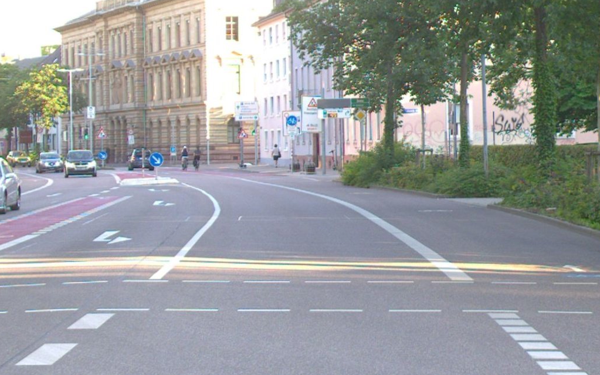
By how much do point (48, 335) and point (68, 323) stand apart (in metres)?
1.18

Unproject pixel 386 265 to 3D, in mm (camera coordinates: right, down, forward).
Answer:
(1097, 984, 25405)

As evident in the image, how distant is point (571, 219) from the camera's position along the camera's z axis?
38144mm

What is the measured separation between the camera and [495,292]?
2077cm

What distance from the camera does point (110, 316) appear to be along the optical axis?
59.0ft

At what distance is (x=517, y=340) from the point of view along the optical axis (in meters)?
15.6

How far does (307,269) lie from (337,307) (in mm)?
5765

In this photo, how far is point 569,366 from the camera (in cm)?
1376

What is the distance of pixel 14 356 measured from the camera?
578 inches

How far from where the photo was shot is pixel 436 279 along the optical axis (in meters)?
22.8

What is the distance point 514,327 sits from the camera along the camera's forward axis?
1679 centimetres

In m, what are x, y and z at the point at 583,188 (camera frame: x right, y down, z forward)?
(5.70, 0.02, 40.27)

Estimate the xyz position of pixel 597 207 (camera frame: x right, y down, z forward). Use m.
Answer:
(5.43, 0.37, 36.49)

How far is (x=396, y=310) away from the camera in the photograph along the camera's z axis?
18532 millimetres
